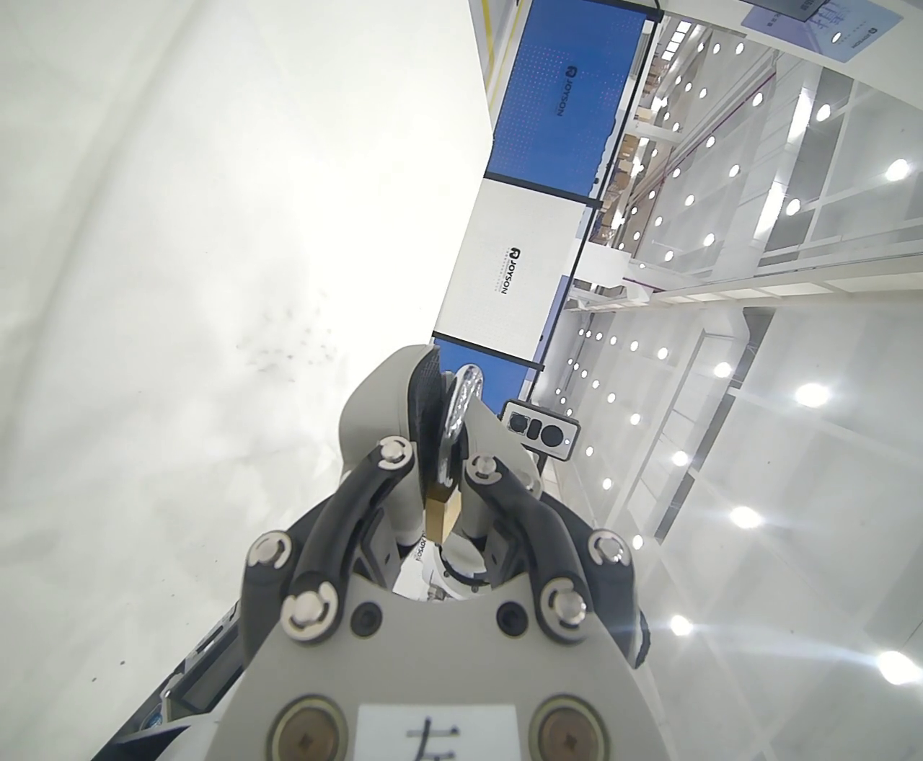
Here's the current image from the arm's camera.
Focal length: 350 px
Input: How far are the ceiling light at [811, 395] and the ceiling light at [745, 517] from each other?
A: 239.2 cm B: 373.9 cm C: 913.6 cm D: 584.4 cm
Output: A: 239.2 cm
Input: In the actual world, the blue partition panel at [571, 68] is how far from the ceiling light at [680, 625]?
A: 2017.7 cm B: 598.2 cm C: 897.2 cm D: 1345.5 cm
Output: C: 897.2 cm
